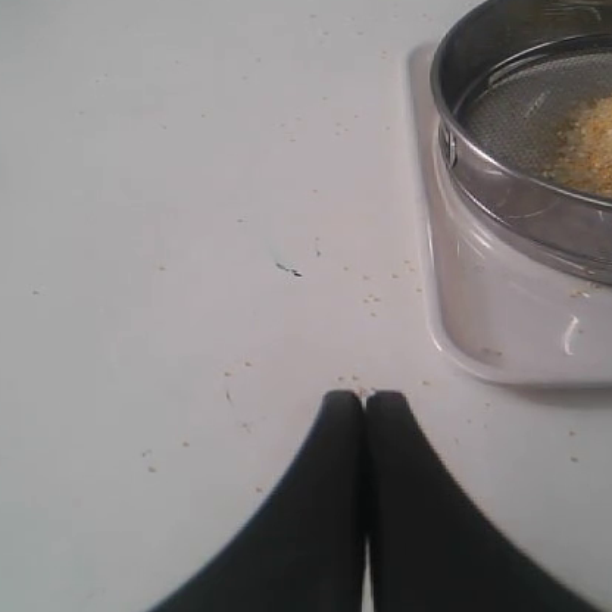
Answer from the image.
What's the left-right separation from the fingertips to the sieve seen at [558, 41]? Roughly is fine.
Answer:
right 12 centimetres
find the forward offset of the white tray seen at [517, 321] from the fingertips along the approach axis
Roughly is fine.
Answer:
17 centimetres
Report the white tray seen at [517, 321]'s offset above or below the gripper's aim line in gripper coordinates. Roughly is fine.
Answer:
down 6 centimetres
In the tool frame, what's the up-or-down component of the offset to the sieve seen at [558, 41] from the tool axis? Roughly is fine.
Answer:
up 4 centimetres
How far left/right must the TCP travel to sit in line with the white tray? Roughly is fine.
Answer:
right 7 centimetres
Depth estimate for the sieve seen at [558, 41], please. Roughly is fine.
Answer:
43 centimetres
